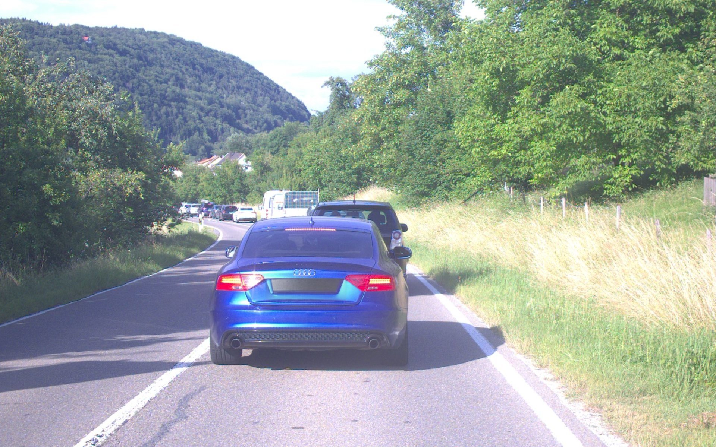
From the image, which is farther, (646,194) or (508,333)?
(646,194)

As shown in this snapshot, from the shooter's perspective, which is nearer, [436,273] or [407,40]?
[436,273]

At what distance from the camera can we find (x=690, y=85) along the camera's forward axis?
120ft

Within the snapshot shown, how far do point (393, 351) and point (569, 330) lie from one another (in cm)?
348

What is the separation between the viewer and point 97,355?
12686 millimetres

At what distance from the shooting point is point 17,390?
403 inches

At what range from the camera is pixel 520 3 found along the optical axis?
136ft

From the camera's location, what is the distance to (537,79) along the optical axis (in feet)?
125

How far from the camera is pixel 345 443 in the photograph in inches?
319

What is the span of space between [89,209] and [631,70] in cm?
1749

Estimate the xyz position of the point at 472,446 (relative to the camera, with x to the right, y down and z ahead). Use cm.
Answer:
(74, 143, 810)

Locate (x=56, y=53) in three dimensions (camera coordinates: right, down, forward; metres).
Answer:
(-9.34, -5.13, 39.87)

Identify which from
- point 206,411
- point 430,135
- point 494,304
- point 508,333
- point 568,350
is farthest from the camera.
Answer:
point 430,135

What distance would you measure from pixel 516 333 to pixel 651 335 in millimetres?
3097

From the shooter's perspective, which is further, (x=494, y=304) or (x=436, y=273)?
(x=436, y=273)

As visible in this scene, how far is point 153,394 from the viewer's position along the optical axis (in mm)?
10050

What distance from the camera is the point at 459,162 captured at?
179 ft

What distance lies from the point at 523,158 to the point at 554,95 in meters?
6.65

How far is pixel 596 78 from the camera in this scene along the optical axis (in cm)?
3838

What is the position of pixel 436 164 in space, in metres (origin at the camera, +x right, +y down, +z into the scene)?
(4.16, -2.78, 65.53)

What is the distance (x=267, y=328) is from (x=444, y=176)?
5544 centimetres

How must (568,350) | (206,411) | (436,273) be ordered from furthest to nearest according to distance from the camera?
(436,273), (568,350), (206,411)

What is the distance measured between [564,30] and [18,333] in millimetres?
26611
